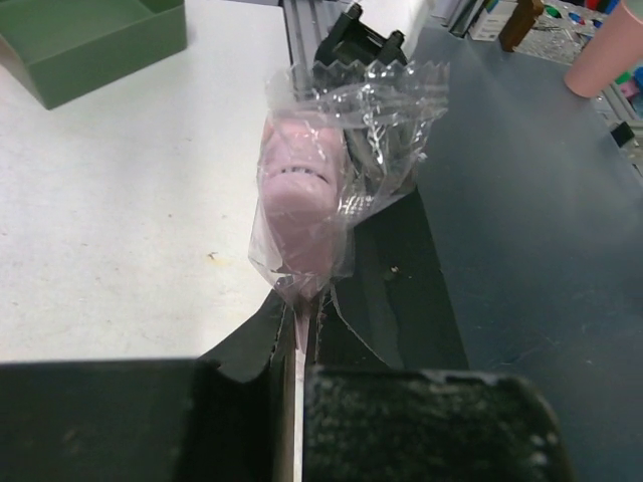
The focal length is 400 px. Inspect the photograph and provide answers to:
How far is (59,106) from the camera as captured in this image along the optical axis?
0.43 metres

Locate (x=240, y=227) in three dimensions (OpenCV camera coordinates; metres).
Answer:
(-0.082, -0.019, 0.410)

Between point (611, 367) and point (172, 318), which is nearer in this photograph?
point (172, 318)

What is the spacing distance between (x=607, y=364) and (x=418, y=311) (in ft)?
0.73

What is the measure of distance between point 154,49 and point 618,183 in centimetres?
66.6

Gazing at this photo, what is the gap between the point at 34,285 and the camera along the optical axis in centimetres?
34.0

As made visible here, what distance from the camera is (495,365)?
40.1 centimetres

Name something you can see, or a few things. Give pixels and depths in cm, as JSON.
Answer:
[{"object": "dark green tray", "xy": [90, 40], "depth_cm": 40.6}]

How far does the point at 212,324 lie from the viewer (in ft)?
1.17

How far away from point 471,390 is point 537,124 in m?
0.68

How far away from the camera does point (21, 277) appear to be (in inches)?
13.41

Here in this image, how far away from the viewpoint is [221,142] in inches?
17.92

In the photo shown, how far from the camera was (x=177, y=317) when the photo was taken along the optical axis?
353mm

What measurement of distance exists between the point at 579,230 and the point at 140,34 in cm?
59.2

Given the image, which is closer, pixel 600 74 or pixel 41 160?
pixel 41 160

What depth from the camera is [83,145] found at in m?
0.41

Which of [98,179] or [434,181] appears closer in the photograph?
[98,179]

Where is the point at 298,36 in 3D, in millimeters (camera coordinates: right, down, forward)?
(-30, -306, 575)
